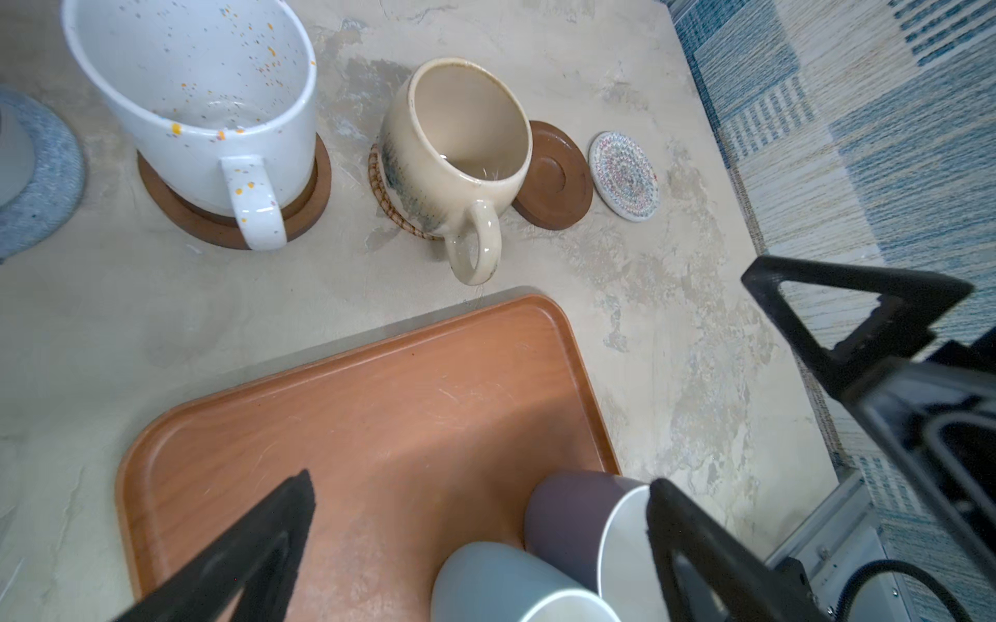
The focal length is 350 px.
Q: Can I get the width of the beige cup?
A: That'd be about 9.3 centimeters.
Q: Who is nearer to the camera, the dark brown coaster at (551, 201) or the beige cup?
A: the beige cup
